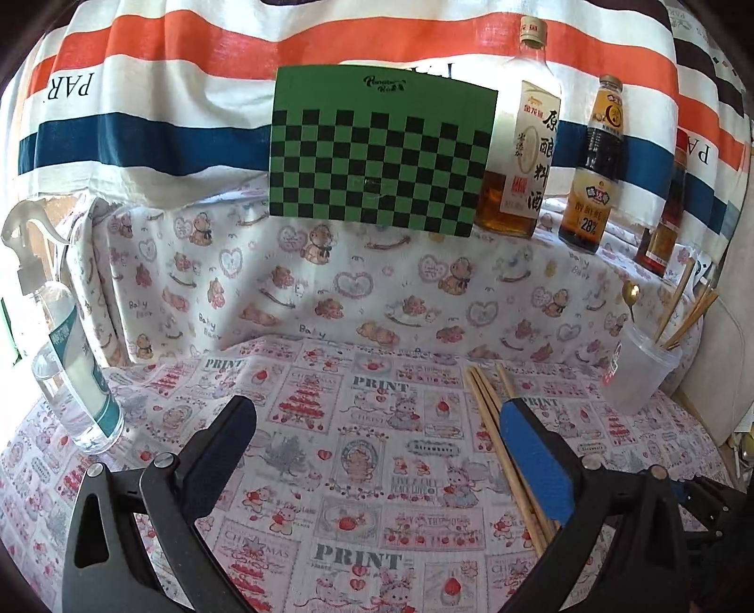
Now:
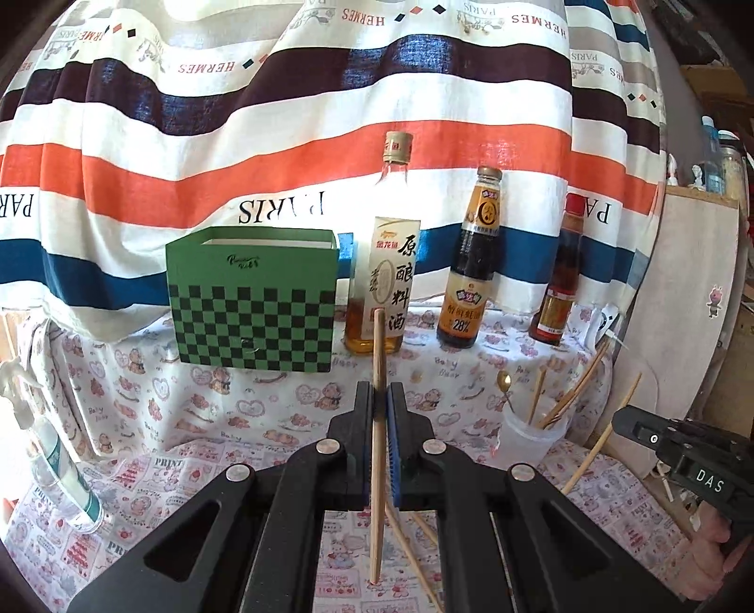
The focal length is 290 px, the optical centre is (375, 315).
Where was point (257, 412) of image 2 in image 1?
[360, 291]
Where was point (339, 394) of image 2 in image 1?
[468, 275]
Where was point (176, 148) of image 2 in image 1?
[277, 16]
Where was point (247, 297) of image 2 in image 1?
[383, 125]
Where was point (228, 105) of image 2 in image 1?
out of view
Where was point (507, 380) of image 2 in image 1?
[633, 292]
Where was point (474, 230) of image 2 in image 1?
[602, 129]
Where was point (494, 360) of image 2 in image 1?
[618, 270]
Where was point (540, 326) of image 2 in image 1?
[648, 253]
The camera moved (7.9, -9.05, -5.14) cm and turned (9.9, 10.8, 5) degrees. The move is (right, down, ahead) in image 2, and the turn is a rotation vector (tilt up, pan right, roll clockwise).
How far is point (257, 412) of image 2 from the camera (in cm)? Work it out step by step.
Match in image 1: (360, 291)
Lens distortion: too large to triangulate
Depth by eye: about 32.0 cm
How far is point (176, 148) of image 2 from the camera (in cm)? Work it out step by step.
Match in image 1: (277, 16)
Lens distortion: too large to triangulate
Depth by eye: about 26.3 cm
